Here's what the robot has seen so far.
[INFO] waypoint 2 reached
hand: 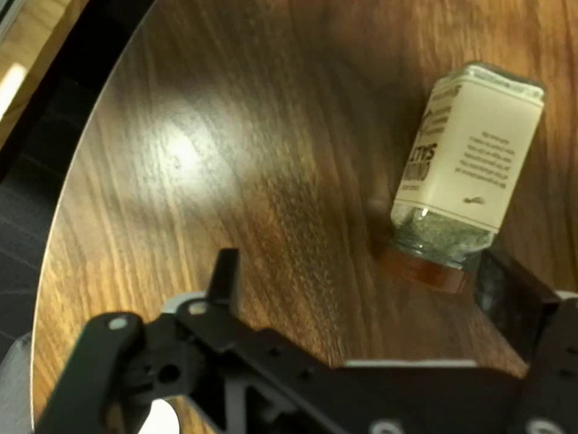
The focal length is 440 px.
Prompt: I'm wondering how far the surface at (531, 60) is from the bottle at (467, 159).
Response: 3.6 in

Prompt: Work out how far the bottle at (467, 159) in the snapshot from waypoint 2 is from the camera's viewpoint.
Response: 8.1 in

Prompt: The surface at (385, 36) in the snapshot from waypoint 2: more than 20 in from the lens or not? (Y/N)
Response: N

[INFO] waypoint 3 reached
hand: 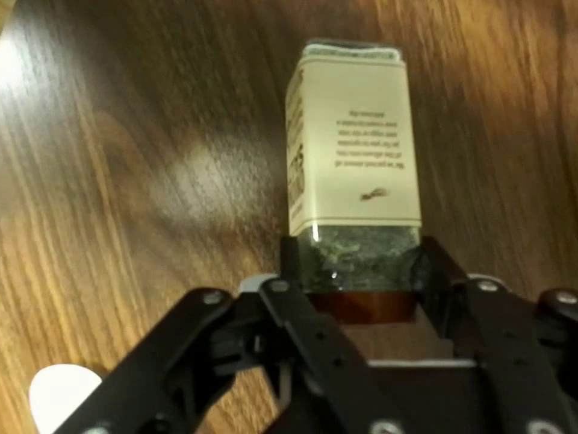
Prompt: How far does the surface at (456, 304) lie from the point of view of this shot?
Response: 5.2 in

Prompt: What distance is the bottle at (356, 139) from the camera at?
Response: 6.1 in

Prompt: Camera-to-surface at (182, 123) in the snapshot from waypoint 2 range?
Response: 9.2 in

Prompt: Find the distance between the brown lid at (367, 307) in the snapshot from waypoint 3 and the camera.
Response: 5.8 in

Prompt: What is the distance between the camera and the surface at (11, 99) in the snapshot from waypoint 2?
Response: 17.0 in

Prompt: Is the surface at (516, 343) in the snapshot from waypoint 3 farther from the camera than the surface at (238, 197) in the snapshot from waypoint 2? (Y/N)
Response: N

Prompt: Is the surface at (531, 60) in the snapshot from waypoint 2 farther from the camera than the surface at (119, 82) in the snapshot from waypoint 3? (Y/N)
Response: Y

